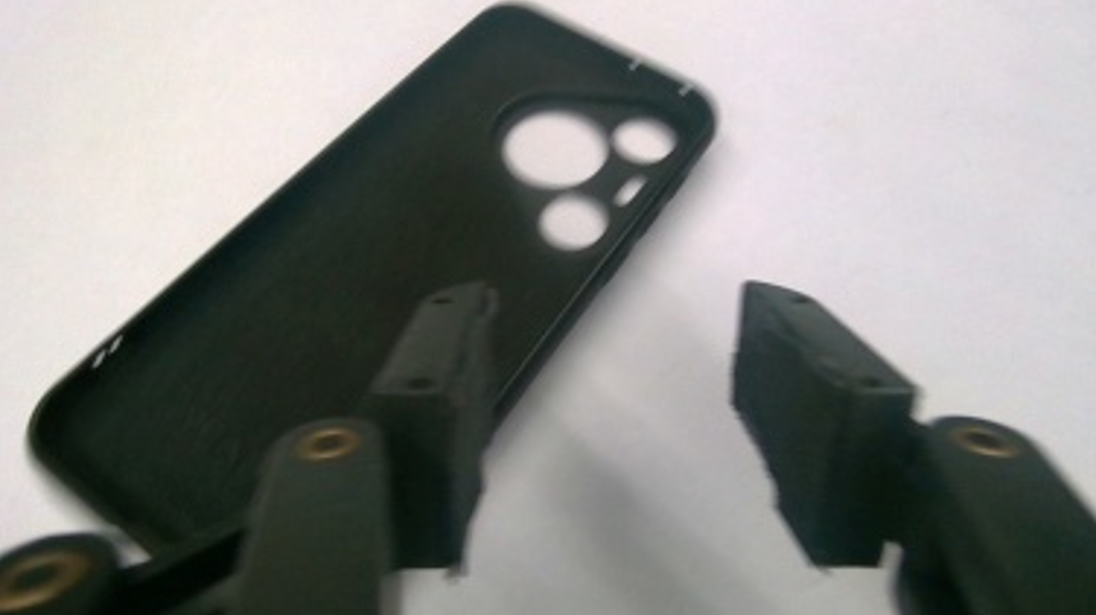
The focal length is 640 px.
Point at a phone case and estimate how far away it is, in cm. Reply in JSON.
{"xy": [406, 217], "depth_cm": 16.4}
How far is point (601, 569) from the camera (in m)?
0.129
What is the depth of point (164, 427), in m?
0.135
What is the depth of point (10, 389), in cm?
13.8
